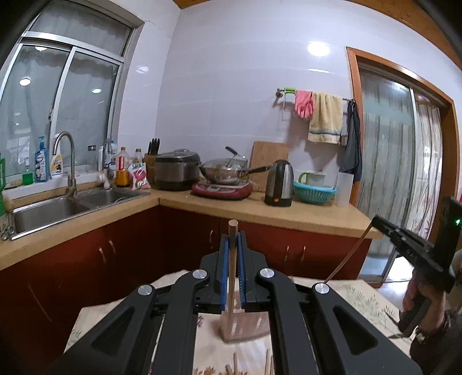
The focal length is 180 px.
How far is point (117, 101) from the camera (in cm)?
106.8
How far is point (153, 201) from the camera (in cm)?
85.4
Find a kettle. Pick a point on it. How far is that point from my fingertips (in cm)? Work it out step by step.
Where the fingertips would meet: pixel (231, 239), depth ≈ 13.1 cm
Kettle: pixel (279, 181), depth ≈ 83.2 cm
Ahead = object depth - fingertip depth = 83.2 - 13.1 = 70.1 cm
Right of the fingertips ≈ 23.1 cm
Down from the fingertips ≈ -9.4 cm
Straight-line distance = sqrt(ahead^2 + right^2 + down^2) = sqrt(70.1^2 + 23.1^2 + (-9.4)^2) = 74.4 cm
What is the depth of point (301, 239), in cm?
70.1
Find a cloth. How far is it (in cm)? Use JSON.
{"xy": [328, 113], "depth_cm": 95.2}
